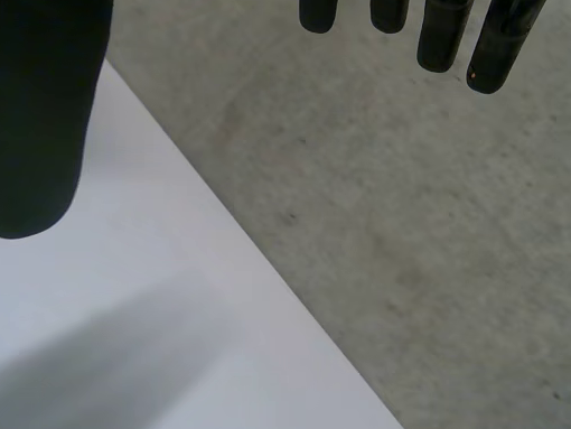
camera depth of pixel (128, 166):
60.3 centimeters.
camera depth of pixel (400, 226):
64.2 centimeters.
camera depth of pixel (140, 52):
73.1 centimeters.
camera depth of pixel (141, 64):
73.4 centimeters.
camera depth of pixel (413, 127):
61.5 centimeters.
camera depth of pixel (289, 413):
50.0 centimeters.
